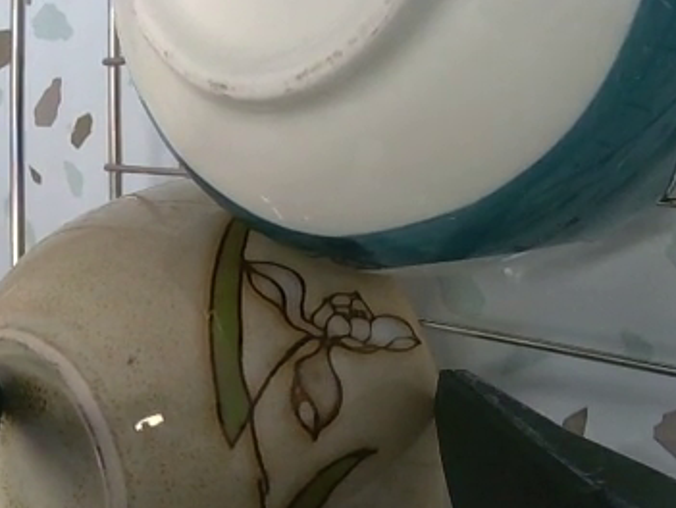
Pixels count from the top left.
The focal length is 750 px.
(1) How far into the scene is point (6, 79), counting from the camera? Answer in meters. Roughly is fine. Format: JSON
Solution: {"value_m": 0.27}
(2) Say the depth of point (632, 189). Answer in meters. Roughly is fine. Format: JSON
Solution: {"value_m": 0.11}
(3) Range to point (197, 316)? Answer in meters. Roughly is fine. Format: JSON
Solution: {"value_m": 0.13}
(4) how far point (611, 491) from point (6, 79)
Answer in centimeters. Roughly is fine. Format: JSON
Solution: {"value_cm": 26}
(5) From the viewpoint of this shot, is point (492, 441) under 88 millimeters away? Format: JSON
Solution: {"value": false}
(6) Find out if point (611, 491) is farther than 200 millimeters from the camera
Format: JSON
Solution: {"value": false}
